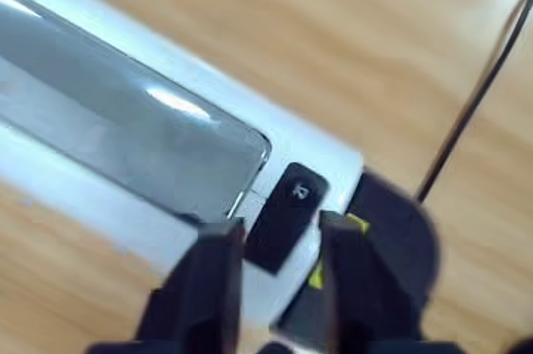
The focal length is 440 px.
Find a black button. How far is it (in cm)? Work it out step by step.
Location: (287, 216)
Endpoints: (257, 266), (311, 171)
Size in pixels = sqrt((311 - 257)^2 + (266 - 171)^2) = 109 px
Physical size: about 4.6 cm
Distance = focal length * physical size / size in pixels = 440 * 4.6 / 109 = 18.6 cm
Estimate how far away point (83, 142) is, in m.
0.179
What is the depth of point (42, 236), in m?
0.390
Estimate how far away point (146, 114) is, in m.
0.180
